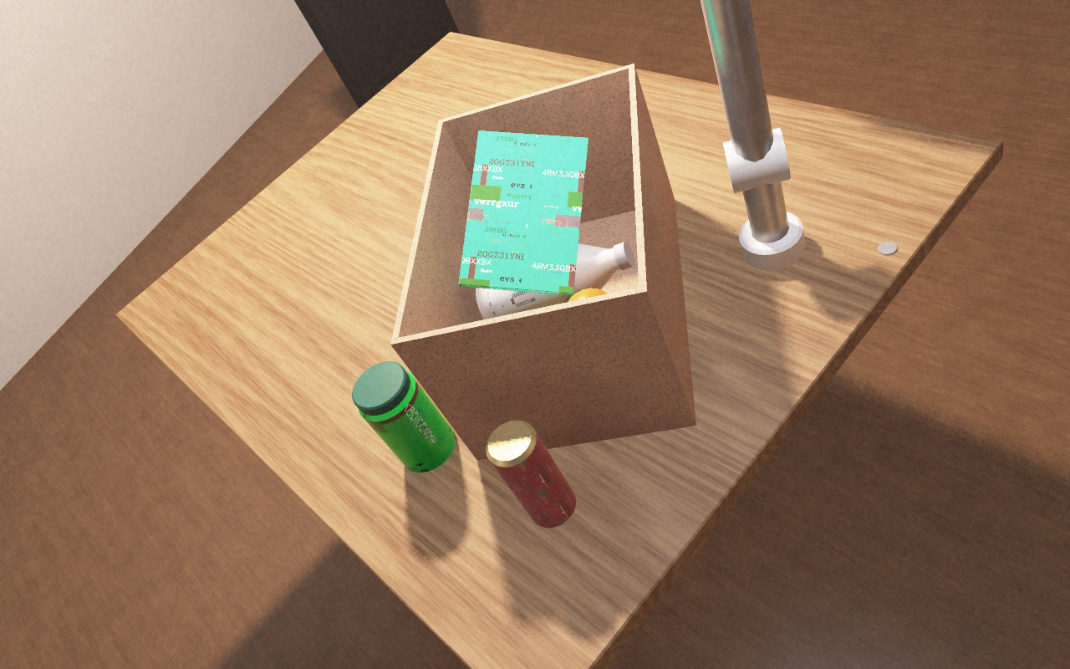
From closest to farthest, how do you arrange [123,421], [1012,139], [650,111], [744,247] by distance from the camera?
[744,247] < [650,111] < [1012,139] < [123,421]

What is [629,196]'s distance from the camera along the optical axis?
3.724ft

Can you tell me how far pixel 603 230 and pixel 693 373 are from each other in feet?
0.96

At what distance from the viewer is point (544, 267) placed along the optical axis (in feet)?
3.02

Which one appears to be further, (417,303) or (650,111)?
(650,111)

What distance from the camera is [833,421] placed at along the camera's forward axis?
170.4 cm

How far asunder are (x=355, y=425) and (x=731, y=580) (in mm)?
853

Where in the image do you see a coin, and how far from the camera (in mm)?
[887,247], 959 mm

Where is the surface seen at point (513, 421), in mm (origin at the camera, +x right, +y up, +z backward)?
(-21, -86, -812)

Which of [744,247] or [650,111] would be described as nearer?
[744,247]

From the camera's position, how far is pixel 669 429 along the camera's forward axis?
0.90 meters

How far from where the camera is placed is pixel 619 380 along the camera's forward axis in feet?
2.77

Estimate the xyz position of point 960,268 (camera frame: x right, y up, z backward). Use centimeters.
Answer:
(94.7, 14.6, -183.5)

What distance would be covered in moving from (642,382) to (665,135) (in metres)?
0.54

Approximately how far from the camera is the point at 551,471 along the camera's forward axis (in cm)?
82.3

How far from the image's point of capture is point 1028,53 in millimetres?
2197

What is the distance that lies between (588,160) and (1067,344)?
1.15 m

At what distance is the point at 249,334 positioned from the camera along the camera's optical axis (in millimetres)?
1288

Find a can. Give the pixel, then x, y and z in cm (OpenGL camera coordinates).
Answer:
(531, 473), at (-0.4, -13.5, -80.0)
